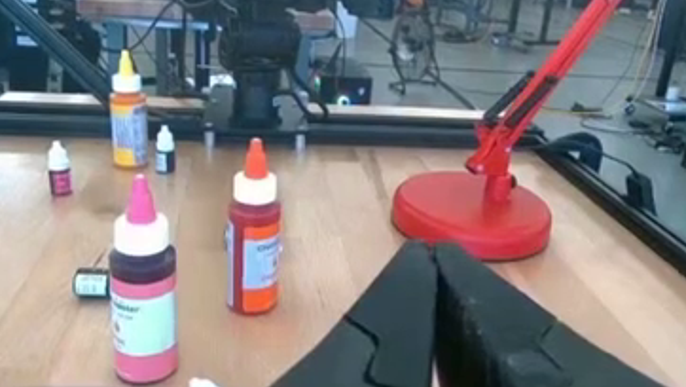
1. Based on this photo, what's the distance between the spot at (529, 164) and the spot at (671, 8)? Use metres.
about 3.737 metres
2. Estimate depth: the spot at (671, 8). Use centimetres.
about 376.8 centimetres
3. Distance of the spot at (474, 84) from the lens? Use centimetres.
about 392.2 centimetres
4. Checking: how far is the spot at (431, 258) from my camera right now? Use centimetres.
about 10.1 centimetres
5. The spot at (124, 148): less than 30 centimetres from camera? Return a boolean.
false
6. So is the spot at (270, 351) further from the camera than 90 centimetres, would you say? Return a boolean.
false
